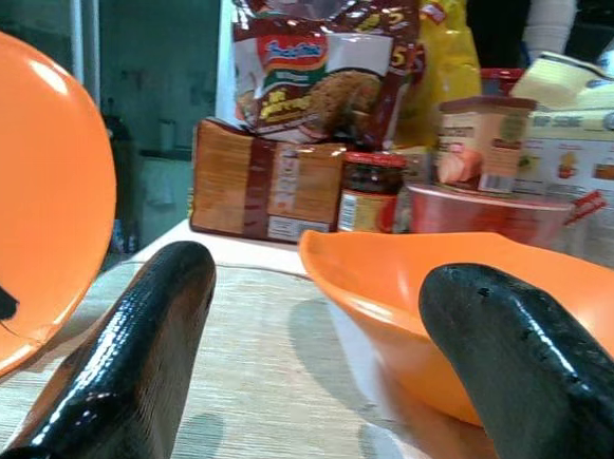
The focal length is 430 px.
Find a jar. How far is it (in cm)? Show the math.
Position in the image: (373, 174)
Opposite edges: (342, 189), (396, 195)
Apparent size = √((396 − 342)² + (195 − 189)²) = 54 px
Physical size ≈ 5.3 cm
Depth = focal length × physical size ÷ apparent size = 430 × 5.3 ÷ 54 = 42.2 cm
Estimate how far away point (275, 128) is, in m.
0.454
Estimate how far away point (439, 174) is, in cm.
41.2
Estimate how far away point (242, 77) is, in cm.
47.1
